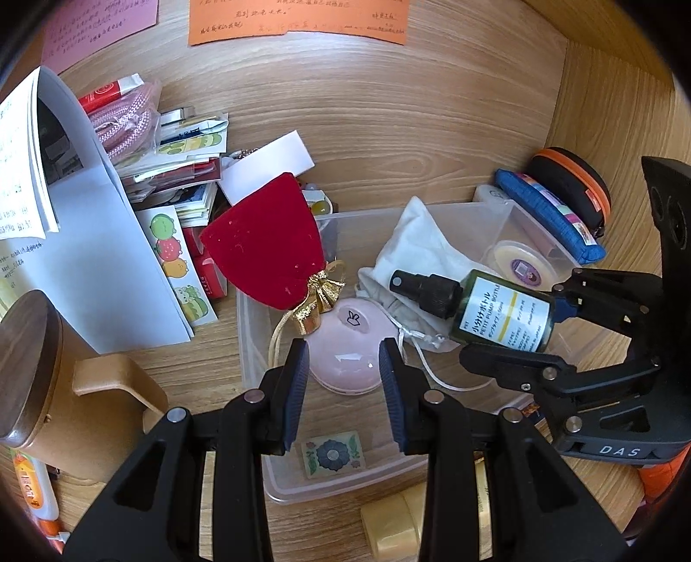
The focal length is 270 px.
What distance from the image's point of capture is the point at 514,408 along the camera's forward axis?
0.212 feet

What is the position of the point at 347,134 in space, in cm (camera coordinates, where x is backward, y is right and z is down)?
(-24.8, 0.1, -15.1)

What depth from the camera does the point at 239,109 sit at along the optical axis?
7.54 inches

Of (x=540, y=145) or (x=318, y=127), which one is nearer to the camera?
(x=318, y=127)

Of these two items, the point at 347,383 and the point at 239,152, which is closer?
the point at 347,383

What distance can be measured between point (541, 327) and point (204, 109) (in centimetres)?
29.2

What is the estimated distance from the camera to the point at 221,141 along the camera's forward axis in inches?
5.33

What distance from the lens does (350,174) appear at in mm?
282

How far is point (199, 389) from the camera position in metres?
0.158

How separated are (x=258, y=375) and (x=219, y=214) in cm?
13.5

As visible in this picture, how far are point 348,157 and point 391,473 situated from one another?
0.913ft

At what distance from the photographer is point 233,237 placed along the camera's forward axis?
121mm

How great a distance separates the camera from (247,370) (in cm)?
10.2

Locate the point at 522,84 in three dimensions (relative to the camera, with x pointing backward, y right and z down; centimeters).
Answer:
(-23.9, 25.5, -28.4)

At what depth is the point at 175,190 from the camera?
0.138 metres

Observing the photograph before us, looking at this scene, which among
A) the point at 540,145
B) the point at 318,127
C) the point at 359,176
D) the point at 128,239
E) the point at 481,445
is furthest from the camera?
the point at 540,145

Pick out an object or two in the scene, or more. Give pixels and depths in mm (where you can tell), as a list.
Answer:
- white cloth bag (419, 255): 161 mm
- pink round case (350, 350): 149 mm
- red velvet pouch (268, 242): 137 mm
- black-and-orange case (570, 177)
- wooden-lidded mug (30, 368)
- yellow tube (397, 519)

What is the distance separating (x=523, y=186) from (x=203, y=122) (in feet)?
1.284
